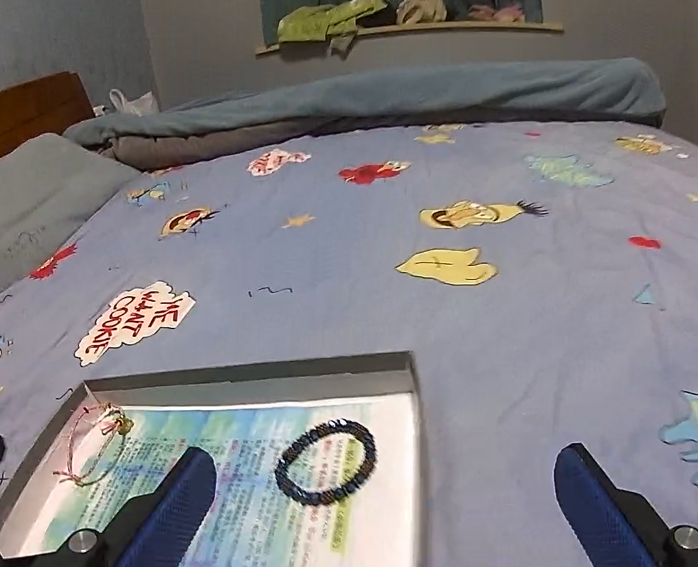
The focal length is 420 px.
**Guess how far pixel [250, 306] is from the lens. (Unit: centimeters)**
43

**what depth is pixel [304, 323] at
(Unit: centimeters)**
38

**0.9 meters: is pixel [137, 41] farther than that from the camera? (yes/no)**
Yes

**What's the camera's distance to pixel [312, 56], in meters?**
2.05

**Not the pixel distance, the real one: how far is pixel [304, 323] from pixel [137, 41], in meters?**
2.43

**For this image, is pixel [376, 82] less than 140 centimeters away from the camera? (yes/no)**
Yes

